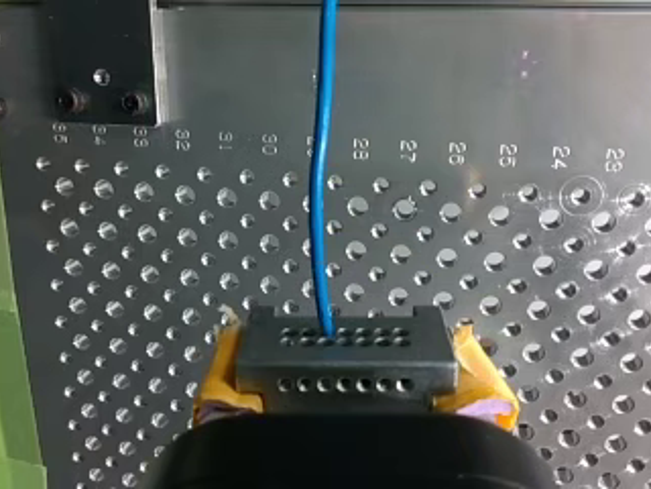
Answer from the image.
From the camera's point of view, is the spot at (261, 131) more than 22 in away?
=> no
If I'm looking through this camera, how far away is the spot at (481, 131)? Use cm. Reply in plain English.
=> In camera coordinates, the spot at (481, 131) has a depth of 24.7 cm.
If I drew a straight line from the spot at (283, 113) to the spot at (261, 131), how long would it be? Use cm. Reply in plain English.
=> The vector from the spot at (283, 113) to the spot at (261, 131) has a length of 1.3 cm.
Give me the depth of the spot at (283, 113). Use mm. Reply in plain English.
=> The range from the camera to the spot at (283, 113) is 262 mm.
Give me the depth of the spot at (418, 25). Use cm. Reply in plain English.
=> The camera is separated from the spot at (418, 25) by 24.1 cm.
